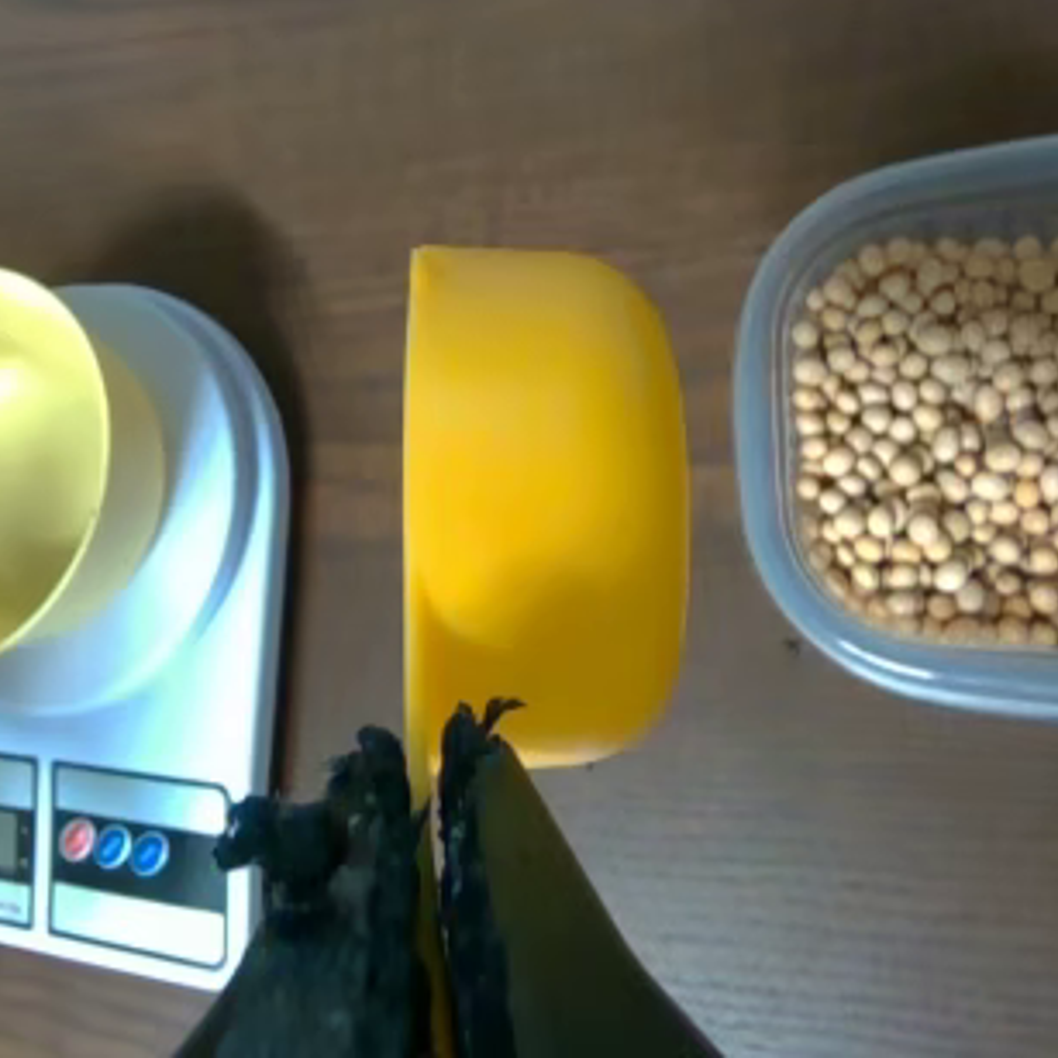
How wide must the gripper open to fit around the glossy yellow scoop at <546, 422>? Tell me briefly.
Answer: Around 2.9 centimetres, I'd say.
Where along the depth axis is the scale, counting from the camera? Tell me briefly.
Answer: Around 36.1 centimetres.
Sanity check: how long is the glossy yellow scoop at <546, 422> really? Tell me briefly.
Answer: My estimate is 5.4 centimetres.
